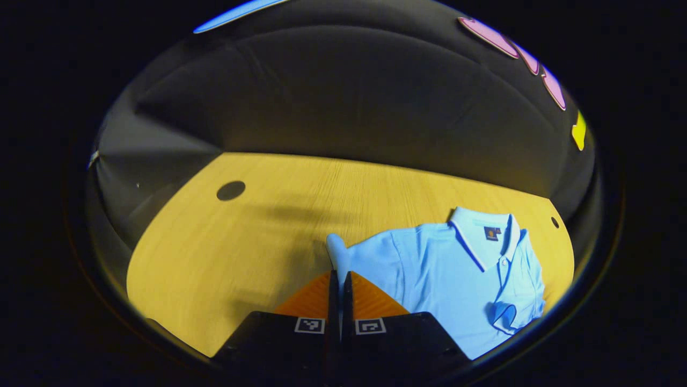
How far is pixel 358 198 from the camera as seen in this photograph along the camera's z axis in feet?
0.794

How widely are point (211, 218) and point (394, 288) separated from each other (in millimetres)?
249

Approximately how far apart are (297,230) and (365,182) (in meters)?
0.133

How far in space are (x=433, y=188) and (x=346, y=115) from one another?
192 millimetres

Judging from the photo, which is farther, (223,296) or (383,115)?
(383,115)

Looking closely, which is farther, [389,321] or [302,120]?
[302,120]

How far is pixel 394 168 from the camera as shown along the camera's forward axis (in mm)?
297

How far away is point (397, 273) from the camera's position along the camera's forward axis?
0.157 metres

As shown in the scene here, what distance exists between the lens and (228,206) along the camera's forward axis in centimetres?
20.5

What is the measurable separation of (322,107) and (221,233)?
227 millimetres

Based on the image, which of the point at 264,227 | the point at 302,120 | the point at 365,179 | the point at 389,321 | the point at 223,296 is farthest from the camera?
the point at 365,179

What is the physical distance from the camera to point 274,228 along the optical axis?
0.628 ft

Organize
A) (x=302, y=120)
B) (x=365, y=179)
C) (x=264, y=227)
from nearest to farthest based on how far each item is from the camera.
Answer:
(x=264, y=227), (x=302, y=120), (x=365, y=179)

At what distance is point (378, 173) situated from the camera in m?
0.284

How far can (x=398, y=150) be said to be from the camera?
0.259 m

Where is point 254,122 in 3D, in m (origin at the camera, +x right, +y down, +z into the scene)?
(-0.150, -0.136, 0.227)

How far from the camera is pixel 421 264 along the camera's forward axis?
0.553 feet

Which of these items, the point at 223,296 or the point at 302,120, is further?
the point at 302,120

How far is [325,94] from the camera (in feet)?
0.588

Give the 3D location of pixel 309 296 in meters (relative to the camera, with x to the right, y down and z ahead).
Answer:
(-0.024, 0.073, 0.094)

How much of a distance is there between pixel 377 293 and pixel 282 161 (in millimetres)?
271

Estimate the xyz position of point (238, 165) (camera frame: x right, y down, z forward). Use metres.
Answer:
(-0.202, -0.066, 0.271)

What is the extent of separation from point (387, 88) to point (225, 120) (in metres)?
0.264
